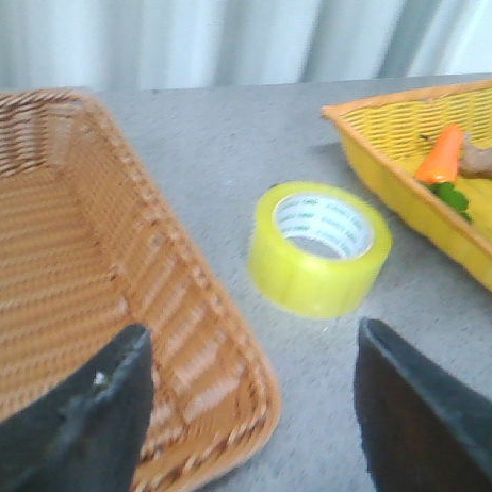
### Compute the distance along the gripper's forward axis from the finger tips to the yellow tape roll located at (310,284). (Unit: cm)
Still 24.7cm.

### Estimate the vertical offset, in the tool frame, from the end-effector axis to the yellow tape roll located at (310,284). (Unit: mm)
Shift 96mm down.

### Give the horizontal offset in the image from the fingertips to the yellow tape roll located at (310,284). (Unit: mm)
Maybe 46mm to the right.

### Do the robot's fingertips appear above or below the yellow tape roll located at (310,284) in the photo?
The robot's fingertips appear below the yellow tape roll located at (310,284) in the photo.

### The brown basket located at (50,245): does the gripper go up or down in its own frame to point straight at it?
You'd move down.

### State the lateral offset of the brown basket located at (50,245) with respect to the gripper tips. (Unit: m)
Roughly 0.141m to the left.

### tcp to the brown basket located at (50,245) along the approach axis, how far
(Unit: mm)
The brown basket located at (50,245): 257mm.

